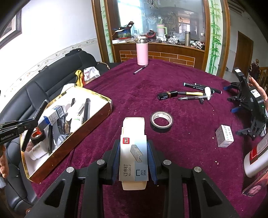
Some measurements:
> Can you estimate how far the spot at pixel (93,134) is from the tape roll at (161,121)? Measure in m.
0.182
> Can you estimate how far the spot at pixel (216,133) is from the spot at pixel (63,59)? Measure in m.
1.541
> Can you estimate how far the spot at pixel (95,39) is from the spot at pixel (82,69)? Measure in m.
0.769
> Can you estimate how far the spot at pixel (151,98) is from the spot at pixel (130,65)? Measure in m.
0.339
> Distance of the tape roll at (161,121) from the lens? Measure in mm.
262
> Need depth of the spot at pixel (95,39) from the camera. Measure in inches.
53.3
